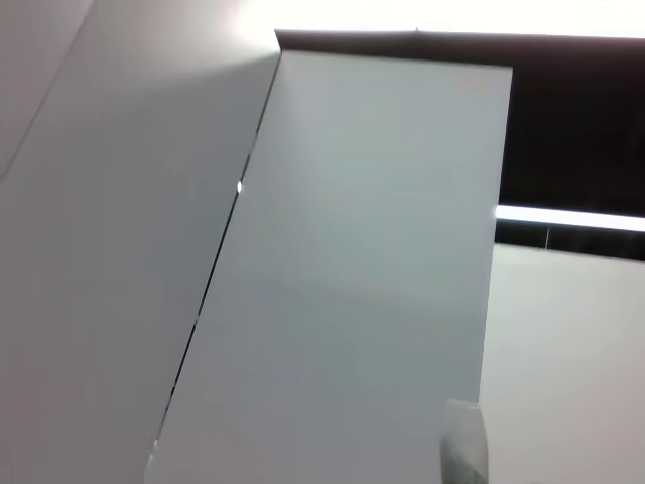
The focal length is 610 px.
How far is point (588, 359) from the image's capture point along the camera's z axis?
3.493 metres

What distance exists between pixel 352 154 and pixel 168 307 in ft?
1.346

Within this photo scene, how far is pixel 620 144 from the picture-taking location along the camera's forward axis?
3.761 metres

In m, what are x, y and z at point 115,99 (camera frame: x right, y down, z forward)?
(-0.220, -0.160, 0.679)

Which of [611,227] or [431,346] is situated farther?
[611,227]

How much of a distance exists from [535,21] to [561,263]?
161.2cm

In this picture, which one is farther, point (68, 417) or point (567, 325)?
point (567, 325)

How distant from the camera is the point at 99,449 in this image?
691 millimetres

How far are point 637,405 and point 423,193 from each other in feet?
9.706

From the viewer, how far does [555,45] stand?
3280 mm

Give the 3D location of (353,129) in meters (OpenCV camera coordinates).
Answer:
(0.065, -0.200, 1.066)

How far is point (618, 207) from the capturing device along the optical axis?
4314 mm

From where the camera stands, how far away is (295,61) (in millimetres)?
1177

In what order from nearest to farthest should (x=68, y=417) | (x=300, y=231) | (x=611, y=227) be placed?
(x=68, y=417) → (x=300, y=231) → (x=611, y=227)

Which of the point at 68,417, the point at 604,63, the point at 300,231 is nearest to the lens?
the point at 68,417

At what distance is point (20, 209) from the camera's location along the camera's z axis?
0.554 m

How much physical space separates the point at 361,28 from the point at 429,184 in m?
2.612

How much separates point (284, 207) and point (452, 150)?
291 mm

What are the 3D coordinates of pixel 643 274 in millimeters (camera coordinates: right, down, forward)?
(2004, 185, 3797)

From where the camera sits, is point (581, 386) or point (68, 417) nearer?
point (68, 417)

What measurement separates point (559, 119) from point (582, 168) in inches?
19.95

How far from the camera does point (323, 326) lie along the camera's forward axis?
0.864 m

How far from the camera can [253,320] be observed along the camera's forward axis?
88.2cm
